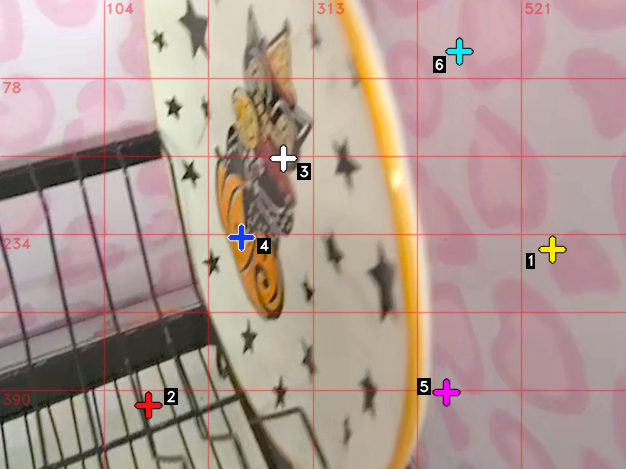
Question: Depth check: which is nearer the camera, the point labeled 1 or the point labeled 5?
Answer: the point labeled 1

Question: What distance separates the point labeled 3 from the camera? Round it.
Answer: 0.22 m

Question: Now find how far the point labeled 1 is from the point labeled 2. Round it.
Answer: 0.30 m

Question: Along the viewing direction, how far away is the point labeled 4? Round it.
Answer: 0.28 m

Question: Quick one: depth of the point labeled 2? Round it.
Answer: 0.47 m

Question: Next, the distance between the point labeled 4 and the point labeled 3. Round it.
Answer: 0.07 m

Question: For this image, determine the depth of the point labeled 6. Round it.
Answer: 0.35 m

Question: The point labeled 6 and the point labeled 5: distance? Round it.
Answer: 0.23 m

